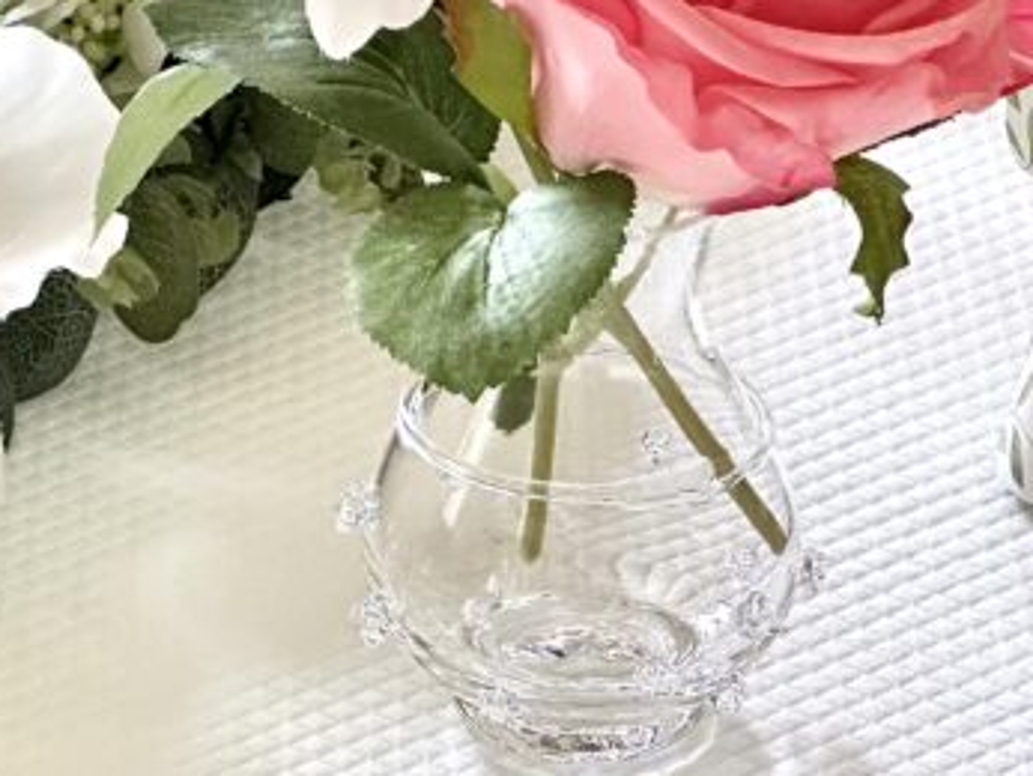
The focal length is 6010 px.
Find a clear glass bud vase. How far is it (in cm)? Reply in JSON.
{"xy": [592, 535], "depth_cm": 88.6}
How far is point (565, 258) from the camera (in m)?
0.829
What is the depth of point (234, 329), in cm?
99.4
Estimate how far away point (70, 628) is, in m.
0.928
